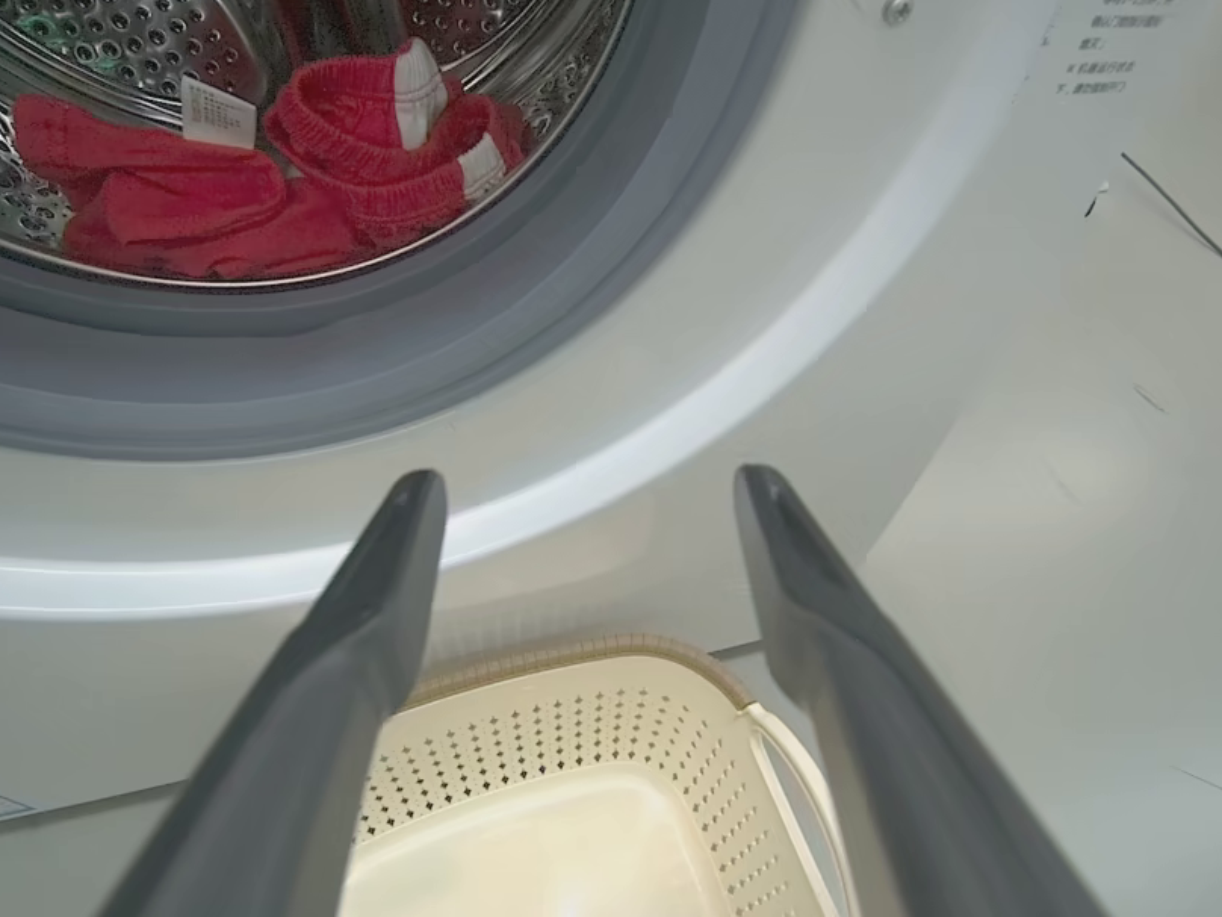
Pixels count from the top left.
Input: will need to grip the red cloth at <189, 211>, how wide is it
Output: 2.0 in
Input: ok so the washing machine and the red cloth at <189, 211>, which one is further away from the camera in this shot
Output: the red cloth
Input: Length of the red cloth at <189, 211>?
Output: 4.8 in
